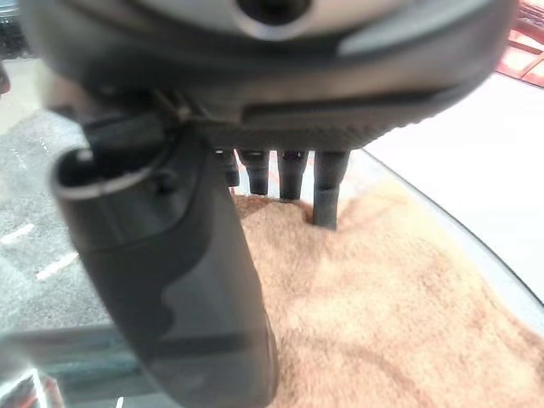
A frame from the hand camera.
[request] Give me the depth of pixel (84, 71).
[reply] 4.7 centimeters.
[request] Pixel (190, 340) — depth?
[reply] 7.0 centimeters.
[request] Let me know the depth of pixel (345, 156).
[reply] 13.3 centimeters.
[request] So how far away from us is pixel (446, 387) in this picture?
[reply] 12.9 centimeters.
